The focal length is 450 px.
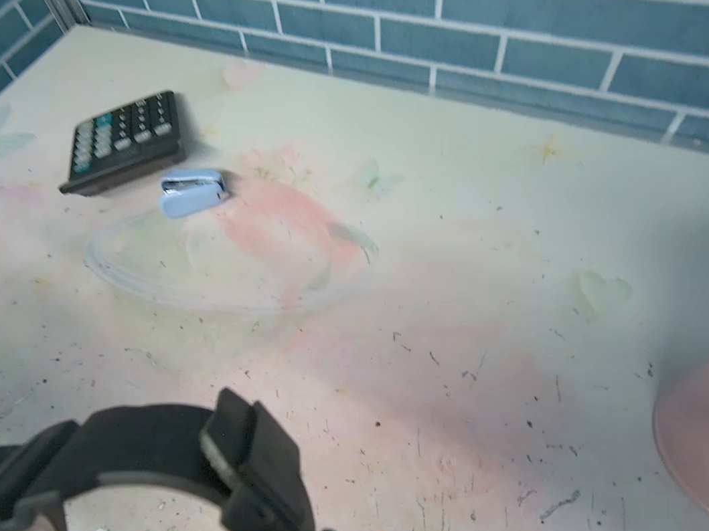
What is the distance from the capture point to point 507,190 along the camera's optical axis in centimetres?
41.8

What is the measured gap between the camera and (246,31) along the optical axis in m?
0.57

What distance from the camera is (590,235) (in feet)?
1.27

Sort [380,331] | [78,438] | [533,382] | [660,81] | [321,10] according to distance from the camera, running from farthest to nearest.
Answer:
[321,10]
[660,81]
[380,331]
[533,382]
[78,438]

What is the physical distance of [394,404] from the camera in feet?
1.03

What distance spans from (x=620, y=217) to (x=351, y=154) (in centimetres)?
23.0

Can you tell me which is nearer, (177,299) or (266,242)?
(177,299)

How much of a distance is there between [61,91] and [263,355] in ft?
1.54

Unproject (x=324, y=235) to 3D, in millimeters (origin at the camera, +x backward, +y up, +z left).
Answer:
(-398, 23, 28)

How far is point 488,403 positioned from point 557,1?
1.051ft

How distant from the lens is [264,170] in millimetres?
447

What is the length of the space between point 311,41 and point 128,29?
0.31m

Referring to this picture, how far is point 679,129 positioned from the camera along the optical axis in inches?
17.62

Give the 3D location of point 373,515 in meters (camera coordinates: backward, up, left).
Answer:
(-0.276, -0.145, -0.010)

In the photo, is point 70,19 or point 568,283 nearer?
point 568,283

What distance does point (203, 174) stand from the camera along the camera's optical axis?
0.41m

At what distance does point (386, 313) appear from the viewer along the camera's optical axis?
1.159 ft

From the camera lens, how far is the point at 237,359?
33.6 cm

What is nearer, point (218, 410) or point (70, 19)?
point (218, 410)

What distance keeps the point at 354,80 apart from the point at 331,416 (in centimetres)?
35.7

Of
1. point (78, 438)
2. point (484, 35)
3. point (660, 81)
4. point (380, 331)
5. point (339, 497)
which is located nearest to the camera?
point (78, 438)

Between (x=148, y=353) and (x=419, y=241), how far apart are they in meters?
0.24

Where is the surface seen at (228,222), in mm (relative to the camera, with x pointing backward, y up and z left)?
(-412, 37, 119)
